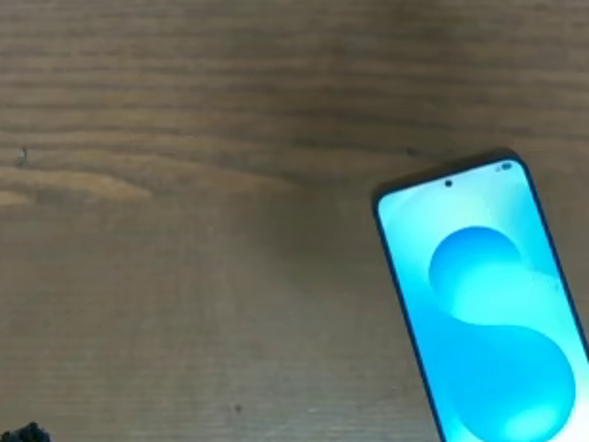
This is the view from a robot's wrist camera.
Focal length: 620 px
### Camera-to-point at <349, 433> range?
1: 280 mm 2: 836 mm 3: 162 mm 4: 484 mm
1

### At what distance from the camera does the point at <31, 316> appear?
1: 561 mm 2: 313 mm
2

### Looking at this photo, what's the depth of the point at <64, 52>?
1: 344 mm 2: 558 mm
1

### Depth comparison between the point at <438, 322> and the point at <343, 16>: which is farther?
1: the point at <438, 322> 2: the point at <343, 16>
2

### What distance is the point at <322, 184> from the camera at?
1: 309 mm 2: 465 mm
1

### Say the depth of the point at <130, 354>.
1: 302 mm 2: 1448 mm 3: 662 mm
1

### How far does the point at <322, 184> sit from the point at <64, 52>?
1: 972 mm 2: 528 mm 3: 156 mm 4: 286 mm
3

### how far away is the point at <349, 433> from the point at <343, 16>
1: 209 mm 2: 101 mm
1

